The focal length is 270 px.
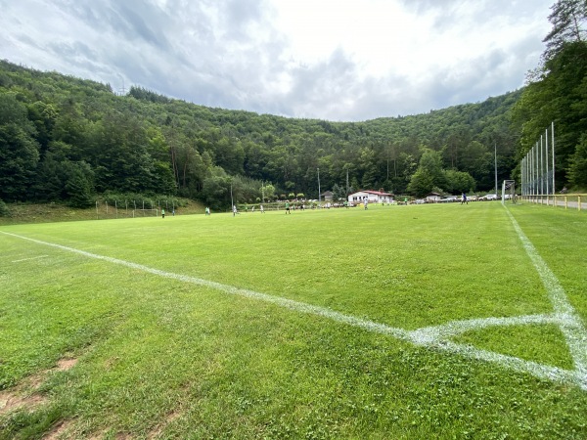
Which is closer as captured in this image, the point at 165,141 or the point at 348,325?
the point at 348,325

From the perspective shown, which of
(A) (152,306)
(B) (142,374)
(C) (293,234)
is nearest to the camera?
(B) (142,374)

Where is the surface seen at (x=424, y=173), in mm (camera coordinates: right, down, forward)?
(36177, -12872, 75562)

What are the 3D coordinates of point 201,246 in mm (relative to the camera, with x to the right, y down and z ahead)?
(-2968, 864, 8758)

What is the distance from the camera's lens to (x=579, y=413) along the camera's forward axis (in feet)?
5.45

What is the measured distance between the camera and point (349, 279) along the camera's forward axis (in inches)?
179

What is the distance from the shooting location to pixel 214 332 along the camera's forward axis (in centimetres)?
299

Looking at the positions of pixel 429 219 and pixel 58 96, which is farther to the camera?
pixel 58 96

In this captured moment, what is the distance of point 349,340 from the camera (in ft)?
8.66

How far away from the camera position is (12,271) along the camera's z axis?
21.8 feet

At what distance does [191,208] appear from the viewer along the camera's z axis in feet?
212

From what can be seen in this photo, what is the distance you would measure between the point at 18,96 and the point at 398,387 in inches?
3247

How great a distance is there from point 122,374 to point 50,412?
0.48m

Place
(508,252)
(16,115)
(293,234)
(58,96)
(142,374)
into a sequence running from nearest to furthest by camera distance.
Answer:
(142,374) < (508,252) < (293,234) < (16,115) < (58,96)

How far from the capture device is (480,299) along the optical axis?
132 inches

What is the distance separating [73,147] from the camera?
2226 inches

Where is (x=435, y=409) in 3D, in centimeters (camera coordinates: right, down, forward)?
(93, 124, 178)

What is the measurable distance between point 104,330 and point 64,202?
56.2 metres

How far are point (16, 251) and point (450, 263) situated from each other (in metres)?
13.9

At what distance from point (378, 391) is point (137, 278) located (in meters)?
5.05

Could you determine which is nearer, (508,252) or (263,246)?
(508,252)

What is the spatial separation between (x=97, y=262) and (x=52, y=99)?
262 ft

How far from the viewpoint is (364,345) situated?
2541 millimetres
